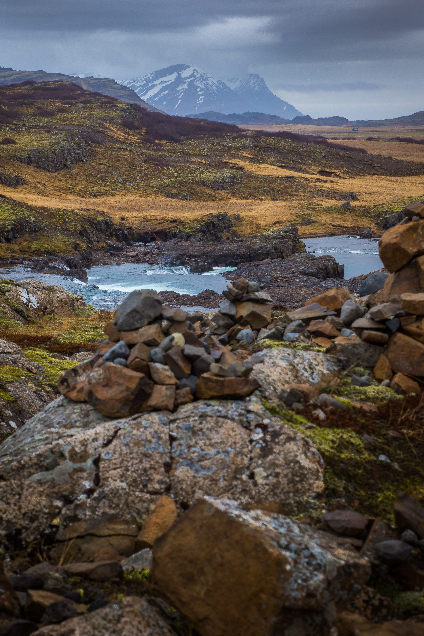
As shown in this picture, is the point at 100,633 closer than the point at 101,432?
Yes

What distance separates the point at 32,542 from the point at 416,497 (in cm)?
393

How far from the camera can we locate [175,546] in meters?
3.45

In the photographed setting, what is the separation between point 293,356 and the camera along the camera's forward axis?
23.3ft

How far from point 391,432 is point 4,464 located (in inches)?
184

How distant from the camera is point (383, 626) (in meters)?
2.73

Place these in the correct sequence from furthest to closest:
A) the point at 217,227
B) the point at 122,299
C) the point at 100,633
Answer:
the point at 217,227, the point at 122,299, the point at 100,633

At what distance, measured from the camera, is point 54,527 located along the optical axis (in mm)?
4562

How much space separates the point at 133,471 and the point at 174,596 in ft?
5.57

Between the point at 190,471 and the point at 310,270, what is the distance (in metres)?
34.2

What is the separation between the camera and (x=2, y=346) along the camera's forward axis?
11236mm

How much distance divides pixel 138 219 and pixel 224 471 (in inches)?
2205

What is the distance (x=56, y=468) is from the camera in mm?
5016

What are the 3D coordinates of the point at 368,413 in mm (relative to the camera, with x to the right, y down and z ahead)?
(2109, 1282, 5946)

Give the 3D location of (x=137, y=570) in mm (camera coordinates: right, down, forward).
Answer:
(-664, 2259, 3999)

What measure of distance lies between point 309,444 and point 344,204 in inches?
2732

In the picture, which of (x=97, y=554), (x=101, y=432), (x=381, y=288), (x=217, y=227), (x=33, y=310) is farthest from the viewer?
(x=217, y=227)

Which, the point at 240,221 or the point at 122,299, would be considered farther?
the point at 240,221

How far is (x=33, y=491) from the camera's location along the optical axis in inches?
187

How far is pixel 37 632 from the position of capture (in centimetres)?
300

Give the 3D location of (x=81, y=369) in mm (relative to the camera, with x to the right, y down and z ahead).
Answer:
(-1957, 768, 6686)

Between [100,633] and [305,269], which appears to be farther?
[305,269]

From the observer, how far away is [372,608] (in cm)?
327
